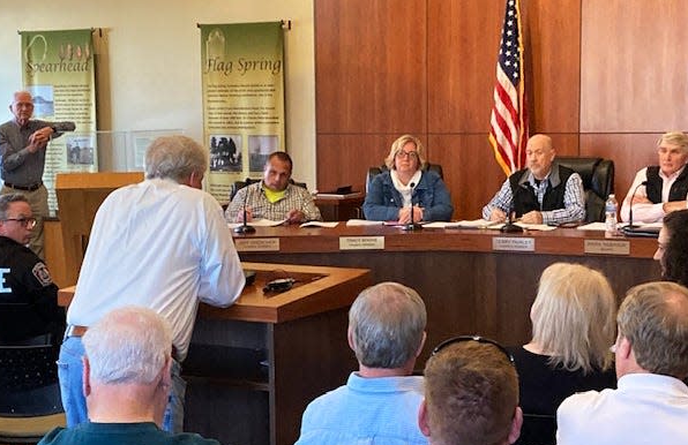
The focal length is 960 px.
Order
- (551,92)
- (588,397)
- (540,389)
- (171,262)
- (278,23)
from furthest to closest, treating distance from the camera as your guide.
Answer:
(278,23) > (551,92) > (171,262) > (540,389) > (588,397)

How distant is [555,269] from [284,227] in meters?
2.94

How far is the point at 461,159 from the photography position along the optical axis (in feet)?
25.6

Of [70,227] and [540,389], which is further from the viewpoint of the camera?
[70,227]

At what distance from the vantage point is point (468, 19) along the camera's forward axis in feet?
25.0

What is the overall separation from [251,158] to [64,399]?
19.7 ft

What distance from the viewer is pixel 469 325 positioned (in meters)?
5.11

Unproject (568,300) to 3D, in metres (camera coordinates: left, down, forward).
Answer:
(-0.62, 0.22, 2.66)

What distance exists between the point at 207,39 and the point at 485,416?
25.8 feet

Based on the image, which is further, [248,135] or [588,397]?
[248,135]

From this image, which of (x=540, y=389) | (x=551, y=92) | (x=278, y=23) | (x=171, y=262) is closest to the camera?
(x=540, y=389)

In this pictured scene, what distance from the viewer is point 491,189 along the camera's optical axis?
771cm

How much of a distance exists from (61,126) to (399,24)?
2847mm

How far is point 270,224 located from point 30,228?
5.76 ft

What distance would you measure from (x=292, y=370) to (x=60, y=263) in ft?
14.0

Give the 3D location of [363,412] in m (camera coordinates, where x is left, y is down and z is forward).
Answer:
(-0.04, 0.43, 2.20)

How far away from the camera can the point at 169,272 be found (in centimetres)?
308

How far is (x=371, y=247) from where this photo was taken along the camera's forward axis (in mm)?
5111

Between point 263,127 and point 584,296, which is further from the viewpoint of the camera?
point 263,127

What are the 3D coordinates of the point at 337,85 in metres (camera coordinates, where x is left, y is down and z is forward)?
(0.05, -1.15, 8.07)

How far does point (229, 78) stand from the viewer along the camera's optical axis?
8982mm

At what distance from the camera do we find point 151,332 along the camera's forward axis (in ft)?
6.41

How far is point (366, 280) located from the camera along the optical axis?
386 cm
